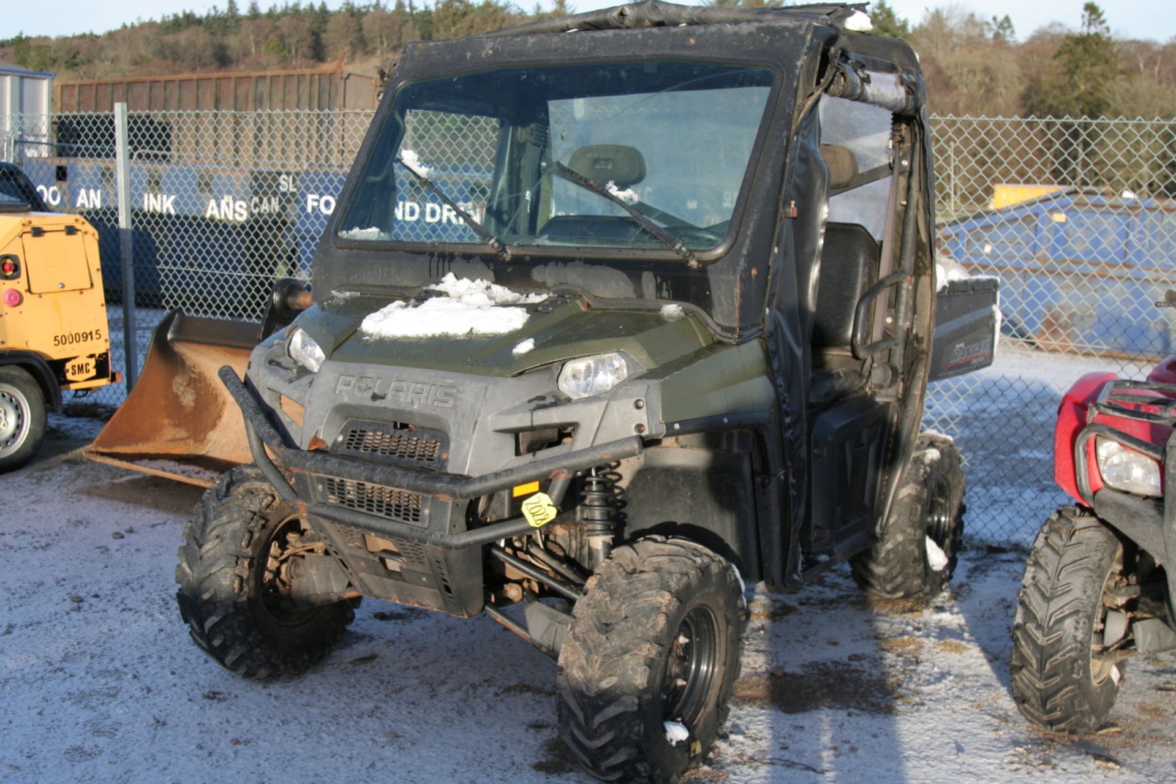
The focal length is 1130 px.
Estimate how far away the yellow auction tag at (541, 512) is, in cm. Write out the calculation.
Edge pixels: (524, 518), (553, 501)
Actual span ~ 9.2 cm
Span in pixels = sqrt((553 - 524)**2 + (518 - 501)**2) = 34 px
Distance = focal length * actual span / span in pixels = 1130 * 9.2 / 34 = 305.8 cm
